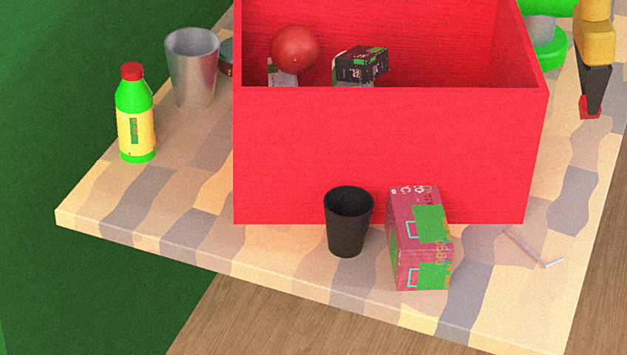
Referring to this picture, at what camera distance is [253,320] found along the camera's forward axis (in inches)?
101.88

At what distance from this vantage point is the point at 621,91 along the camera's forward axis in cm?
184.4

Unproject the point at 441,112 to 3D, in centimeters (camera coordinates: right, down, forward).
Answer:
(16.3, -8.2, 145.2)

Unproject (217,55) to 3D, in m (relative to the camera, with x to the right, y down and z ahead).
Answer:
(-0.144, -0.183, 1.706)

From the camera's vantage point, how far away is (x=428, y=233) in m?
1.449

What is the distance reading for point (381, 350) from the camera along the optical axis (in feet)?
8.311

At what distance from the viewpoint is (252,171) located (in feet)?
4.913

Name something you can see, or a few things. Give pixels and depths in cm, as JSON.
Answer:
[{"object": "box", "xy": [418, 238], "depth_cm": 144.0}]

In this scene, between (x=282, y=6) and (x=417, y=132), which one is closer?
(x=417, y=132)

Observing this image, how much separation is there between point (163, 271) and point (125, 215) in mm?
814

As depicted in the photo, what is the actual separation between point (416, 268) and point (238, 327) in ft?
3.896

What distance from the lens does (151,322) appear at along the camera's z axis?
7.758 feet

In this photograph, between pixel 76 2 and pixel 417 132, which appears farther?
pixel 76 2

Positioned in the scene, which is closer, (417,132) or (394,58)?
(417,132)

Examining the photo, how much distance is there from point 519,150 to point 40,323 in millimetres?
860

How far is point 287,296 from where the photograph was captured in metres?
2.651

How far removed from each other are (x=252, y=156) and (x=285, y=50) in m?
0.200

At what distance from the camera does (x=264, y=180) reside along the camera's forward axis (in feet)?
4.947
